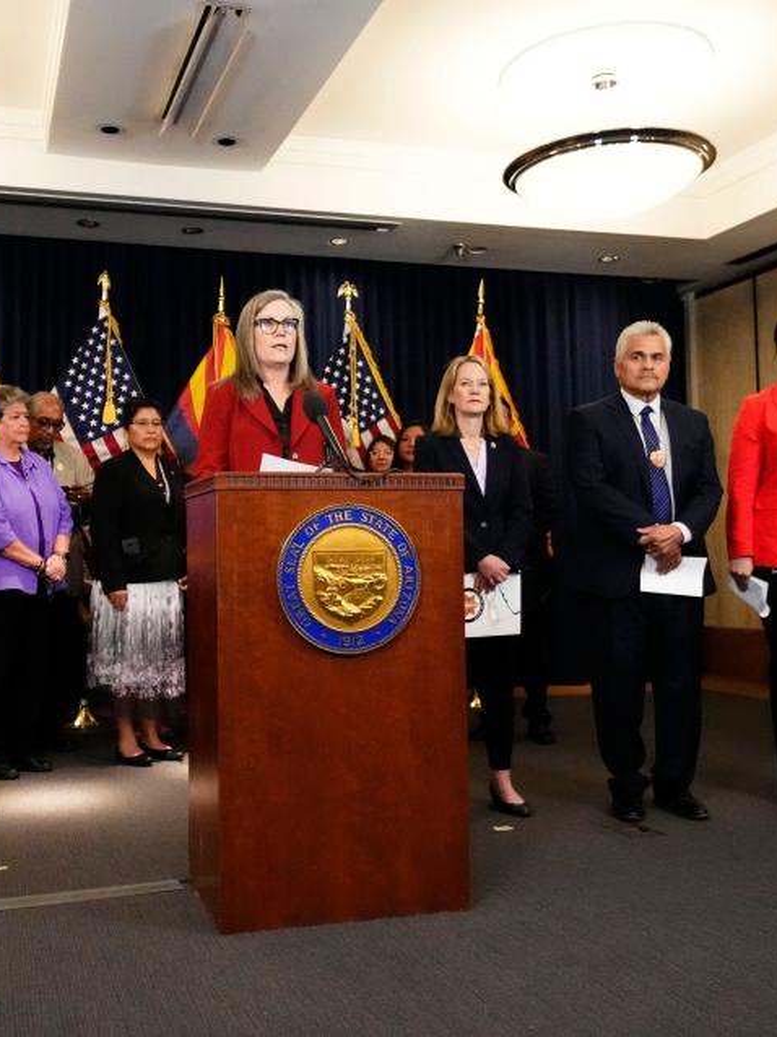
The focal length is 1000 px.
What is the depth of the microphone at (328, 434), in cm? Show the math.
Edges: (307, 389), (346, 473)
True size across the line of sight ≈ 19.8 cm
Size in pixels = √((346 - 307)² + (473 - 389)²) = 93 px
Distance from the camera = focal length × true size / size in pixels = 1000 × 19.8 / 93 = 212.9 cm
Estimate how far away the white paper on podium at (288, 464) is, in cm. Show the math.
Edges: (259, 465), (319, 467)
True size across the line of sight ≈ 13.6 cm
Size in pixels = √((319 - 259)² + (467 - 465)²) = 60 px
Distance from the camera = focal length × true size / size in pixels = 1000 × 13.6 / 60 = 226.7 cm
